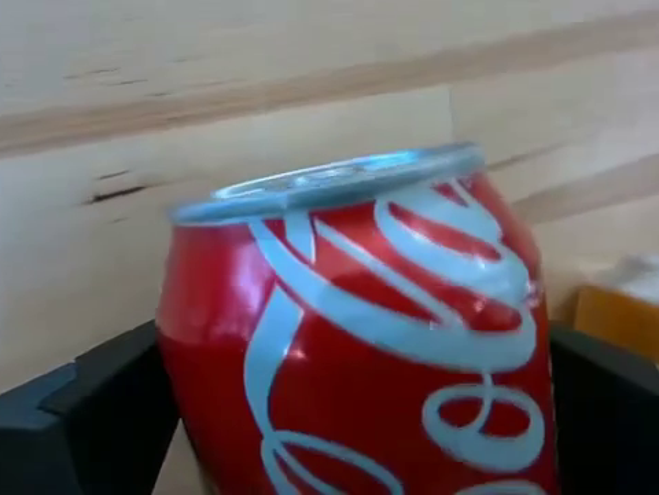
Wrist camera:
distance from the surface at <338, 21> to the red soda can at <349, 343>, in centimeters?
7.0 cm.
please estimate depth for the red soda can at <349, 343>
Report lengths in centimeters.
6.2 cm.
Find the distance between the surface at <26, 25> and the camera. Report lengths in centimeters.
7.9 cm.
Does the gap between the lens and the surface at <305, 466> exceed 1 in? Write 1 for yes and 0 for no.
1
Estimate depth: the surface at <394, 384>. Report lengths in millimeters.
62 mm.
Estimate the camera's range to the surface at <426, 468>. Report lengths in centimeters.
6.3 cm.
